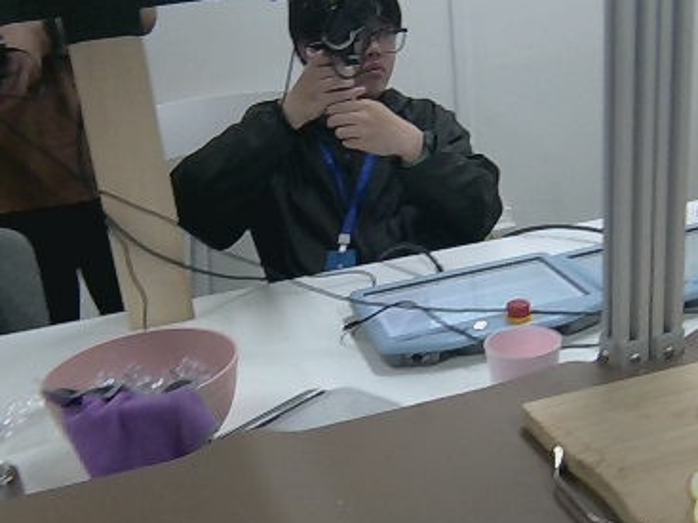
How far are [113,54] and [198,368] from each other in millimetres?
459

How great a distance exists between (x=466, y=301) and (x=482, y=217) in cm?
43.9

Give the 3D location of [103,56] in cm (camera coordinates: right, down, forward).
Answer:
(-31.5, -26.3, 117.3)

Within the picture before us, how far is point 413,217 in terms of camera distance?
1597mm

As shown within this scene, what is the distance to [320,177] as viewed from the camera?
1.605 m

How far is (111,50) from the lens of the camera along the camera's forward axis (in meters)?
1.174

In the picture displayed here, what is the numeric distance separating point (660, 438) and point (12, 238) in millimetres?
1116

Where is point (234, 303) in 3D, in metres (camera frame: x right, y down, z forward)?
(-0.170, 0.063, 1.326)

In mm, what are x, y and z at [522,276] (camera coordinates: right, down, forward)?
(236, 21, 1199)

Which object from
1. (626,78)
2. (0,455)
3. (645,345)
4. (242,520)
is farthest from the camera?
(0,455)

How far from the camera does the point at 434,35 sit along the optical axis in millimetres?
2643

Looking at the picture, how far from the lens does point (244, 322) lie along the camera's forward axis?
49.29 inches

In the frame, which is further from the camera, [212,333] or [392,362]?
[392,362]

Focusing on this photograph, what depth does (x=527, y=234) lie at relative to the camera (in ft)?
4.722

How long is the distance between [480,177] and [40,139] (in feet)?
2.492

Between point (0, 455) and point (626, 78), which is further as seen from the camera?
point (0, 455)

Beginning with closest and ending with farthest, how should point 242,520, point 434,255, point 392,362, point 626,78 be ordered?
1. point 242,520
2. point 626,78
3. point 392,362
4. point 434,255

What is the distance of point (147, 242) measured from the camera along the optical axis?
1241mm

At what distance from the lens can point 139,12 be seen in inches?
46.07

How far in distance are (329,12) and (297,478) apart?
80.7cm

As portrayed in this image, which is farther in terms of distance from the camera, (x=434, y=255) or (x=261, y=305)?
(x=434, y=255)

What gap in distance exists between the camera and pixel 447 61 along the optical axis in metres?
2.672

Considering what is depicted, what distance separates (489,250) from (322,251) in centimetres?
33.9
